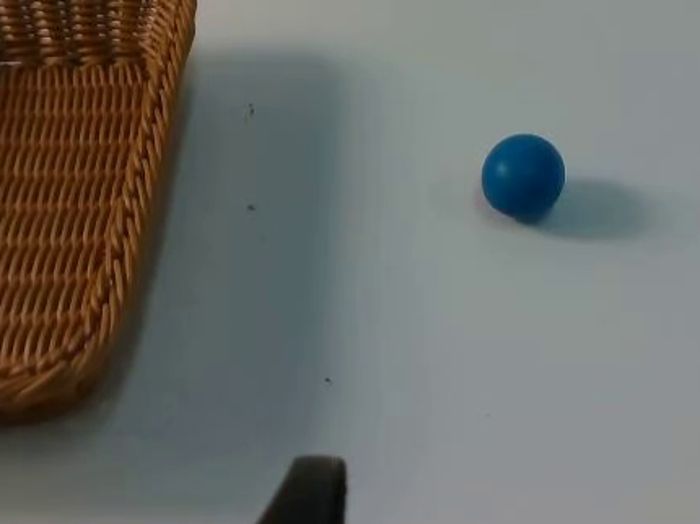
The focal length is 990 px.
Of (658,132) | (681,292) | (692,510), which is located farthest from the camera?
(658,132)

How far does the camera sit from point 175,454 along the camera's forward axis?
42.8cm

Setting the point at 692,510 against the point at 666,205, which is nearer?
the point at 692,510

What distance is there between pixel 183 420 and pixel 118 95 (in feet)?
0.709

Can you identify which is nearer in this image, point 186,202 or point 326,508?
point 326,508

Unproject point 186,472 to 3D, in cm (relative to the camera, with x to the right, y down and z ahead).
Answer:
(-6.9, 8.9, 42.2)

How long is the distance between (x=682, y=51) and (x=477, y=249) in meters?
0.195

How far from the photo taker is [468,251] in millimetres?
489

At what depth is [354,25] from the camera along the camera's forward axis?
61.1 cm

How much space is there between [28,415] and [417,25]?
1.063ft

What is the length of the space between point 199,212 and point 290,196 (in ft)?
0.157

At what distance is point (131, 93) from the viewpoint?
0.568m

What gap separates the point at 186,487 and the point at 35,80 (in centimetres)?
28.1

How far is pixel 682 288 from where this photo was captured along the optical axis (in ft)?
1.528

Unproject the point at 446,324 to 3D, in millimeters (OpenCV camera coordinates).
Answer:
(45, 29, 462)

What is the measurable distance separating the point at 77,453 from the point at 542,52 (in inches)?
13.53

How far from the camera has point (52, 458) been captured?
0.432 metres

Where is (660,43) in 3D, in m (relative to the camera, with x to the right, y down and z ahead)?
(0.182, -0.129, 0.580)

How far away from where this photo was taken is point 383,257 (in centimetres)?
49.0

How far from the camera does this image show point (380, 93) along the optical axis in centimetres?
56.9

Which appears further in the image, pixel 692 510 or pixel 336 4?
pixel 336 4

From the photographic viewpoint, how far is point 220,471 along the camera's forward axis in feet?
1.384

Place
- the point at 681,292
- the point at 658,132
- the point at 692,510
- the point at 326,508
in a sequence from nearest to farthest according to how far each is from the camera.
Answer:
the point at 326,508, the point at 692,510, the point at 681,292, the point at 658,132
